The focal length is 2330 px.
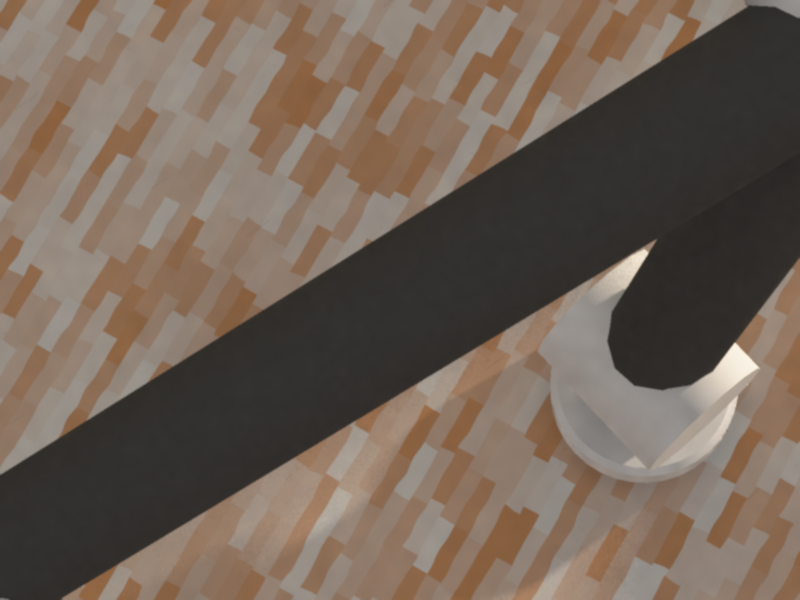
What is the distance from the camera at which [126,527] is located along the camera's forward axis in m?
0.978

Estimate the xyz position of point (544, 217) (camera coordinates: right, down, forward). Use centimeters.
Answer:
(5.7, -3.2, 91.5)

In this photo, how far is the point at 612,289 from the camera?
1192 millimetres

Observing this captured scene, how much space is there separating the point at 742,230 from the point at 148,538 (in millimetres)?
292

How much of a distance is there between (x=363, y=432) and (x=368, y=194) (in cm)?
14.0

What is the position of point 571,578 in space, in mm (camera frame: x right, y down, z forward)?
(96, 156, 1300)

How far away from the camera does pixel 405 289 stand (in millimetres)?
932

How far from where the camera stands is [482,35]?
1.371 metres

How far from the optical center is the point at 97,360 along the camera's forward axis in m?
1.345

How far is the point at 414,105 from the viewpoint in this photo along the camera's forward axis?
1364 mm

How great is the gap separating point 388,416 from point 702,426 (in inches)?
7.48

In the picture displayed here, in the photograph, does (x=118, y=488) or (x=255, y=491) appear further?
(x=255, y=491)

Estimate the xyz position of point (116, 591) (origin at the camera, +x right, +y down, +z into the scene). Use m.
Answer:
(-0.160, 0.165, 1.316)

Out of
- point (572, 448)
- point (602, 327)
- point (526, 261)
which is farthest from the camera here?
point (572, 448)

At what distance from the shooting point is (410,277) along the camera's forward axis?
932 mm

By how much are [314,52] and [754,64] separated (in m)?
0.522

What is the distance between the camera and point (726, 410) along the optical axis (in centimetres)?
127.9

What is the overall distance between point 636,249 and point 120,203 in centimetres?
50.6

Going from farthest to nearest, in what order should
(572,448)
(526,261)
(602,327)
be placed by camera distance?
(572,448), (602,327), (526,261)

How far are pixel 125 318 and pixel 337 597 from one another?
8.04 inches

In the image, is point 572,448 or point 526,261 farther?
point 572,448

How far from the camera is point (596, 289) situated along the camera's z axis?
1193mm
